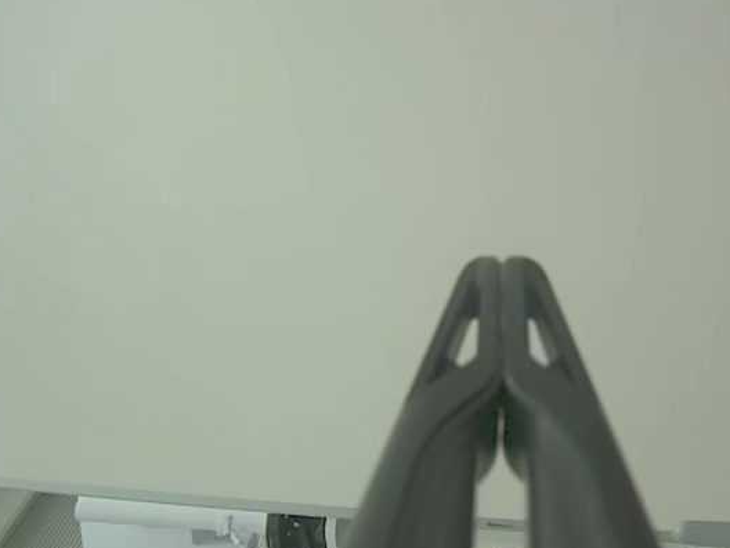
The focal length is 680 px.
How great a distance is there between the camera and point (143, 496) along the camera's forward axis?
1069 millimetres

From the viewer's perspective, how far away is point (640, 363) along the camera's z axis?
78.1cm

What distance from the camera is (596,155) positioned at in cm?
66.0

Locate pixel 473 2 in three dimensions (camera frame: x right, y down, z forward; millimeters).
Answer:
(99, -253, 611)

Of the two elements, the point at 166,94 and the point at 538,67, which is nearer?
the point at 538,67

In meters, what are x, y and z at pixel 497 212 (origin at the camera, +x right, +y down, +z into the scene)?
(0.141, -0.067, 0.717)

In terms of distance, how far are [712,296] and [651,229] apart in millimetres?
117

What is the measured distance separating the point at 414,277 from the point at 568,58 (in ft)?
0.984

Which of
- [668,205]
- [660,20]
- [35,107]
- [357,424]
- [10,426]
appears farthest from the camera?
[10,426]

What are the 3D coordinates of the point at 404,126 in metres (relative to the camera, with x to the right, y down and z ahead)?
(0.040, -0.150, 0.689)

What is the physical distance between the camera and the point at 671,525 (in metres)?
0.916

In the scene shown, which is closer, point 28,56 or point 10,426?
point 28,56

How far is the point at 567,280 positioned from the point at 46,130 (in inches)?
22.63

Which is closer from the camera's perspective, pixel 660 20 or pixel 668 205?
pixel 660 20

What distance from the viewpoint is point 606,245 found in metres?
0.711

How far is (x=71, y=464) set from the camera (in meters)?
1.056

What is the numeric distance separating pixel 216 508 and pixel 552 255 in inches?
27.38

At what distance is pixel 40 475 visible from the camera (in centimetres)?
107.5

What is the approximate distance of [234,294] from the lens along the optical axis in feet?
2.766

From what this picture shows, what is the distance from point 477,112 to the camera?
0.666 m

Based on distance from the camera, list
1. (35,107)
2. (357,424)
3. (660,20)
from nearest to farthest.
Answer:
(660,20)
(35,107)
(357,424)

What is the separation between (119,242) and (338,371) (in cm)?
29.0

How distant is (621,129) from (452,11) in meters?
0.202
